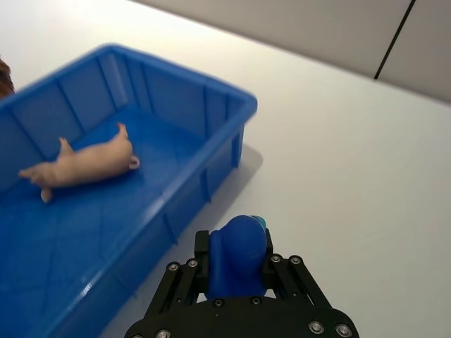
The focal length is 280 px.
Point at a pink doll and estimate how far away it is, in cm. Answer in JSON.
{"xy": [84, 164], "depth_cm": 23.2}
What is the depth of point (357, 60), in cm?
39.0
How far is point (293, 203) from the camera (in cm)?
25.0
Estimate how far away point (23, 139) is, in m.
0.24
